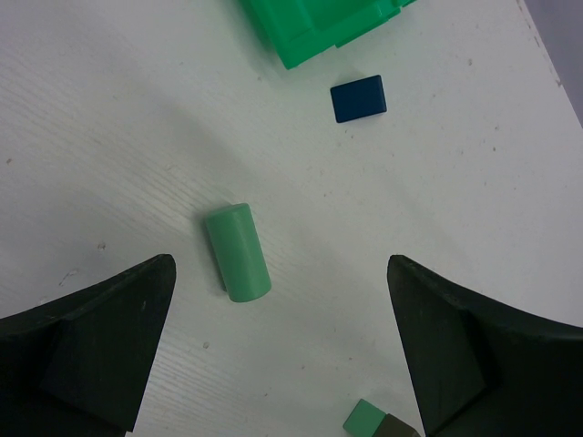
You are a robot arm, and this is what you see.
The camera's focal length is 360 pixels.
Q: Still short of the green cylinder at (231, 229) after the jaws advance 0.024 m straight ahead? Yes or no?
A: yes
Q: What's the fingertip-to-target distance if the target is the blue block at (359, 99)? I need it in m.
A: about 0.193 m
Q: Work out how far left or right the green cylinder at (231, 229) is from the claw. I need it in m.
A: left by 0.031 m
